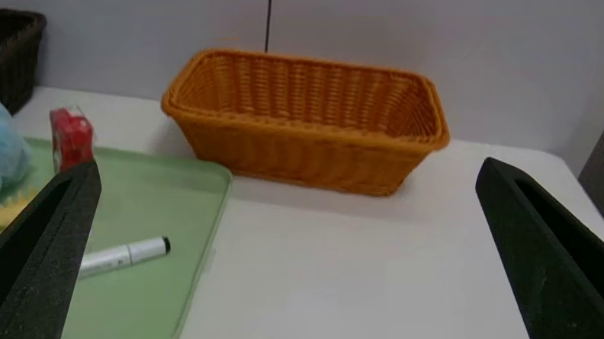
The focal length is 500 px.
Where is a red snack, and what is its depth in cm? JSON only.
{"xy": [72, 130], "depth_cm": 44.4}
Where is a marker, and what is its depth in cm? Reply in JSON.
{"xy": [106, 260], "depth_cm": 42.2}
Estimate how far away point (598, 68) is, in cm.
58.5
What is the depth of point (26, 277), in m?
0.081
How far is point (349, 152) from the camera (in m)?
0.493
